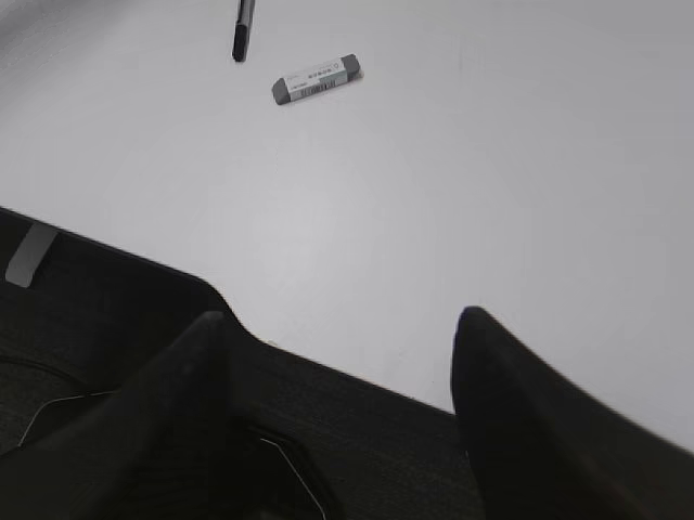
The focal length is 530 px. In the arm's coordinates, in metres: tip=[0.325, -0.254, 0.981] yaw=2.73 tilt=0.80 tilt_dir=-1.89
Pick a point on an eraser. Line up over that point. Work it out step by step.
Eraser: pixel (316, 78)
Spot straight below the gripper: (382, 435)
Error right in the image ≈ -0.032 m
Error up in the image ≈ 0.223 m
Image right, in the arm's axes = (cos(yaw), sin(yaw)) = (cos(2.73), sin(2.73)) = (-0.916, 0.400)
Image up, in the arm's axes = (-sin(yaw), cos(yaw)) = (-0.400, -0.916)
Move = error right × image right + error up × image up = -0.032 × (-0.916, 0.400) + 0.223 × (-0.400, -0.916) = (-0.060, -0.217) m
New position = tip + move = (0.325, -0.254) + (-0.060, -0.217) = (0.265, -0.471) m
Length of the move = √((-0.060)² + (-0.217)²) = 0.225 m
Lined up already (within 0.02 m)? 0.225 ≥ 0.02, so no
